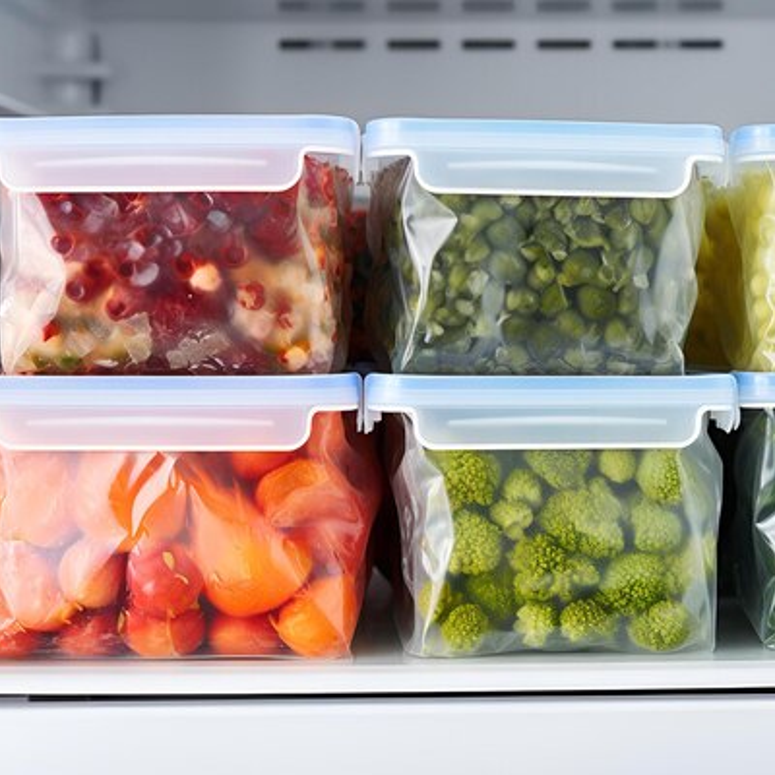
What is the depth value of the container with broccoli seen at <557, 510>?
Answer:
81.3 cm
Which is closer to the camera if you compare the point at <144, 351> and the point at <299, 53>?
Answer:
the point at <144, 351>
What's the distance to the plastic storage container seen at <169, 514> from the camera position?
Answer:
80.0 cm
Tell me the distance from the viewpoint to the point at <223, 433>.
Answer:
79.9 cm
